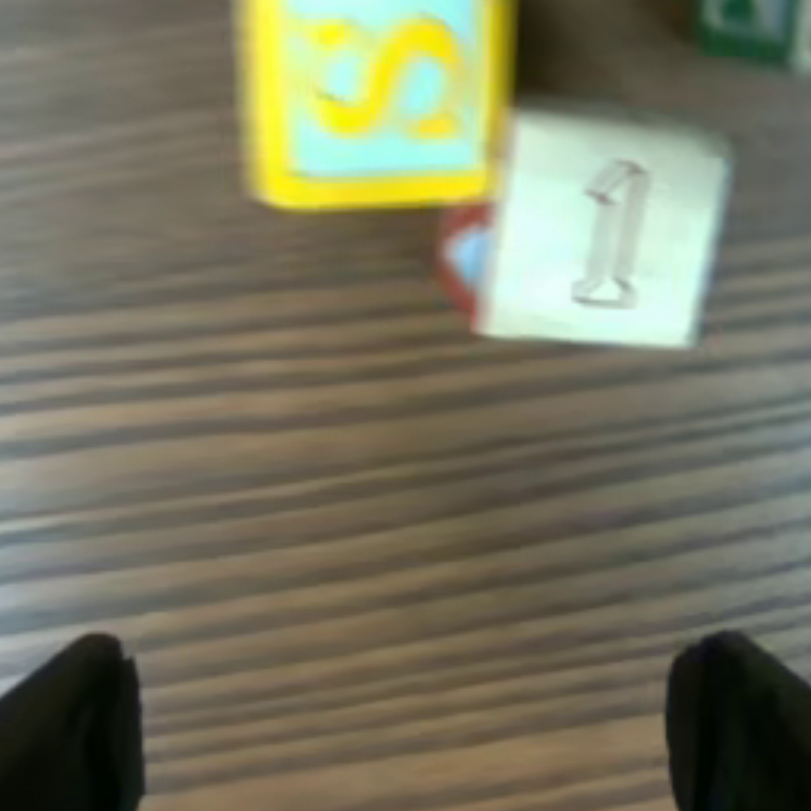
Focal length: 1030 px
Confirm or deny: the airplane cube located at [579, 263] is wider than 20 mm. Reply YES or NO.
YES

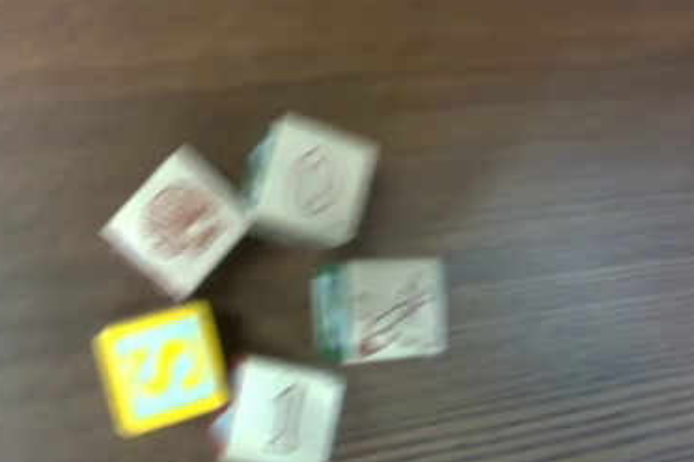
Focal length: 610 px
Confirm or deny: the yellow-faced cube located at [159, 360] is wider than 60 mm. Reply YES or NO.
NO

